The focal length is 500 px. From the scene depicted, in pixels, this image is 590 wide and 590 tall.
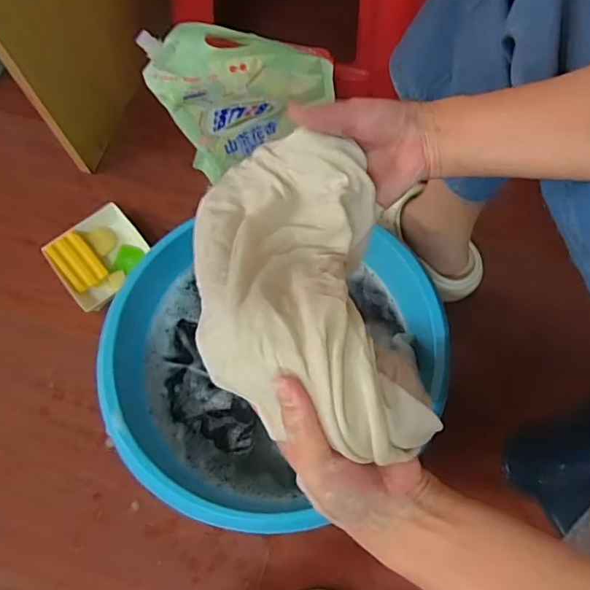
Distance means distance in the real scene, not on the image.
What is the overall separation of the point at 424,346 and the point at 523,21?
1.099 feet

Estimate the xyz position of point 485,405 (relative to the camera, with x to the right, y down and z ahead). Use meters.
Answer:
(0.270, 0.156, 0.710)

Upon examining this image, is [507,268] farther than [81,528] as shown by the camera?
Yes

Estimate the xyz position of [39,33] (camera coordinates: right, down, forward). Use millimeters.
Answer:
(-387, -398, 757)

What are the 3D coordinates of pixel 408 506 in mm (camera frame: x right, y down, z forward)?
(66, 123, 292)

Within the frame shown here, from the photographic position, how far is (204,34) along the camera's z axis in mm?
539

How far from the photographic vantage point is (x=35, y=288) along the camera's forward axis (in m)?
0.723

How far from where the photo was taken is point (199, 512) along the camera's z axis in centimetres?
48.5

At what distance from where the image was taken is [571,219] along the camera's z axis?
411 millimetres

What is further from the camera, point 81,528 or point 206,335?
point 81,528

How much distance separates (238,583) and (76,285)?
44.3 cm

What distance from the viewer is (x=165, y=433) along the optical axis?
1.861 ft

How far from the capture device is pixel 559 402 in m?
0.687

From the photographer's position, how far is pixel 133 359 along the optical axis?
610 mm

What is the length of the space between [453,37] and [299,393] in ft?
1.167

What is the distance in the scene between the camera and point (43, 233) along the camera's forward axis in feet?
2.455

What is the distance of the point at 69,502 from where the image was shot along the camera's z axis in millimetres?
629

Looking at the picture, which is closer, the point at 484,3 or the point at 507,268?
the point at 484,3

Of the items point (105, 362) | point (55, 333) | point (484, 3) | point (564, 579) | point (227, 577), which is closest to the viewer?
point (564, 579)

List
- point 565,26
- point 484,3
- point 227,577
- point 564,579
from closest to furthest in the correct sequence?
point 564,579
point 565,26
point 484,3
point 227,577

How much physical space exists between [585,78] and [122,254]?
60.6 cm

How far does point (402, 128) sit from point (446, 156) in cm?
3.8
